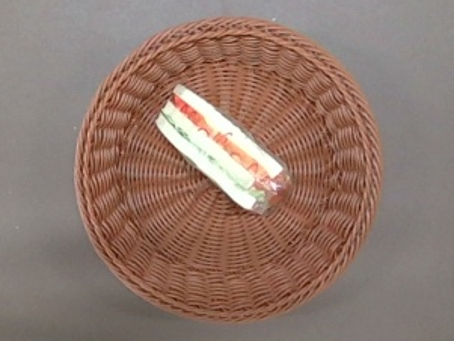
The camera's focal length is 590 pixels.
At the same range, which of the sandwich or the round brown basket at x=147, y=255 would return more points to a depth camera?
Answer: The round brown basket
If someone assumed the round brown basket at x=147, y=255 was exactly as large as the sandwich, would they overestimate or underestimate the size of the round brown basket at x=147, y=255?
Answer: Underestimate
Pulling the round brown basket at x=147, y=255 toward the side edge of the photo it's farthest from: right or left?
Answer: Right
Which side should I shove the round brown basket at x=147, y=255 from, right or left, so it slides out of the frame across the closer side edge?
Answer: Right
